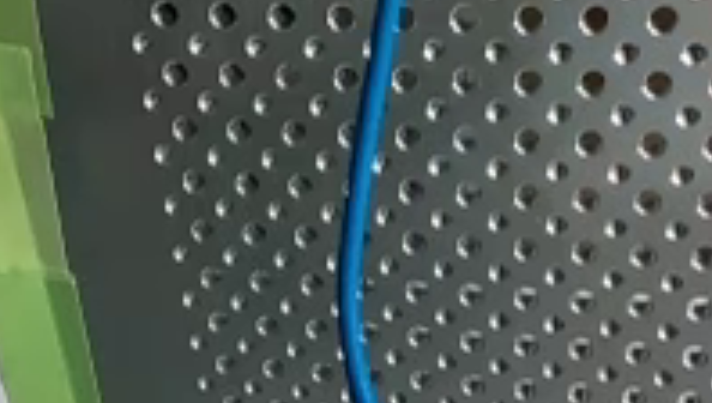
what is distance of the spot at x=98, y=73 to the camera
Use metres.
Approximately 0.384 metres.

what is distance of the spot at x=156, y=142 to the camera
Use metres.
Approximately 0.391 metres.

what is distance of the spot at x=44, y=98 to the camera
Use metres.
Approximately 0.393 metres.

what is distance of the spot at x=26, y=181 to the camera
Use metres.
Approximately 0.412 metres.

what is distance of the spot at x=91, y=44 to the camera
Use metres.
Approximately 0.380 metres.

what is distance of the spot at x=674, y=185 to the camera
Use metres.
Approximately 0.352 metres.

